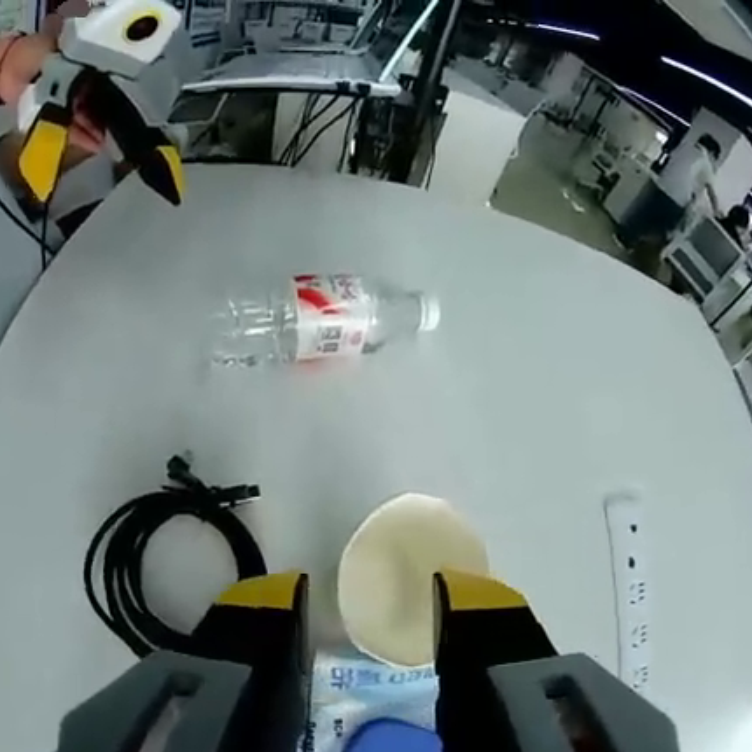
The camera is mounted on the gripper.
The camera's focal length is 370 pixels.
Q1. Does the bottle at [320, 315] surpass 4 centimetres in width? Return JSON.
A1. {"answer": true}

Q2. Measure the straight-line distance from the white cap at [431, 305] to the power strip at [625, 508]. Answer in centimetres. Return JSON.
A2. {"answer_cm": 25.6}

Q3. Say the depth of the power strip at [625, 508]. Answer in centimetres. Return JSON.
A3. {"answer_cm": 26.8}

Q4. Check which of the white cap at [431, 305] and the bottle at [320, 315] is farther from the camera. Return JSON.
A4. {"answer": "white cap"}

